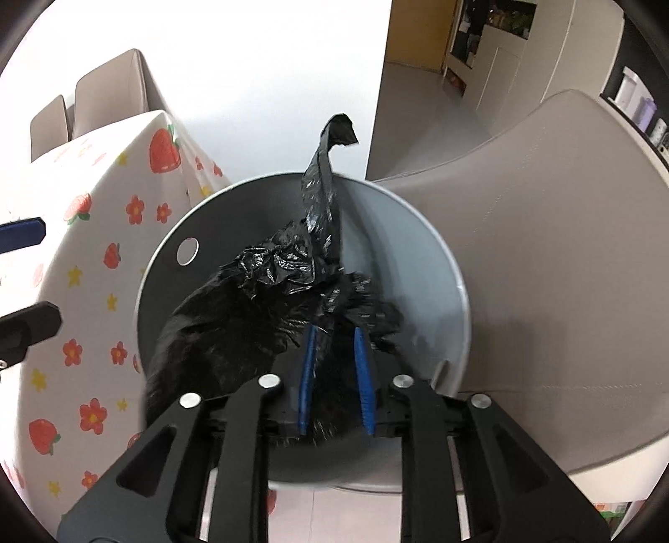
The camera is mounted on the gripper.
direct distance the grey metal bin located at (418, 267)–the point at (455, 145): 1.79 m
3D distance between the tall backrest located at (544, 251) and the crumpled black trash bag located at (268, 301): 0.26 m
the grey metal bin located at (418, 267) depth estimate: 0.20 m
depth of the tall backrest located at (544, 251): 0.20 m
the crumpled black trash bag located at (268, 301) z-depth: 0.15 m
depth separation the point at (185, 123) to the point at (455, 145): 0.74 m
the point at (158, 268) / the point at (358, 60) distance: 0.80 m
